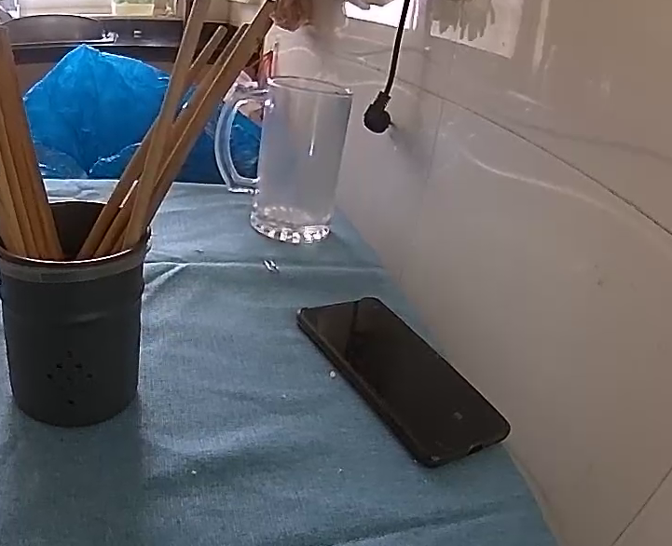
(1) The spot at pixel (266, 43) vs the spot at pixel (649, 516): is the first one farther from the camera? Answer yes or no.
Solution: Yes
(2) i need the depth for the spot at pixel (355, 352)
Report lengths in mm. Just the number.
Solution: 389
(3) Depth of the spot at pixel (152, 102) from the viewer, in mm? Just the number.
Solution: 845
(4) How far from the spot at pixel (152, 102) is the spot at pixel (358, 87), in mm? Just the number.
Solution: 321
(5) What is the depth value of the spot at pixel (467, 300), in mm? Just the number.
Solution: 607
